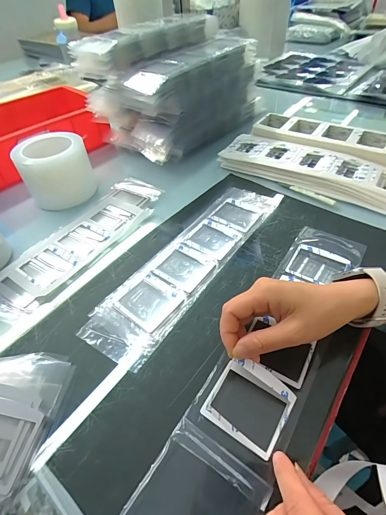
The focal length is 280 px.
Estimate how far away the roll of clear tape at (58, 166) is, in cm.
48.6
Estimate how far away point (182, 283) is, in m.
0.389
